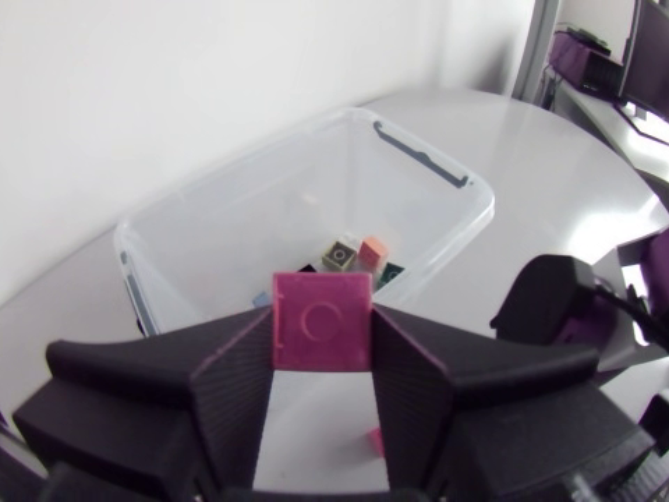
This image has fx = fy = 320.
<question>What's the camera depth reading for the surface at (188, 241)? Use a full sentence.</question>
<answer>Looking through the camera, the surface at (188, 241) is about 10.8 in away.</answer>
<question>Could you estimate how far the held red brick located at (324, 320) is from the camera? Use a full sentence.</question>
<answer>The camera's distance to the held red brick located at (324, 320) comes out to 4.0 in.</answer>
<question>Quick one: the surface at (517, 326) or the surface at (187, 105), which is farther out from the camera? Use a full sentence.</question>
<answer>Of the surface at (187, 105) and the surface at (517, 326), the one sitting further away is the surface at (187, 105).</answer>
<question>What distance separates the held red brick located at (324, 320) from the surface at (187, 105)? Use a full sentence.</question>
<answer>Taking depth into account, the held red brick located at (324, 320) and the surface at (187, 105) are 18.4 in apart.</answer>
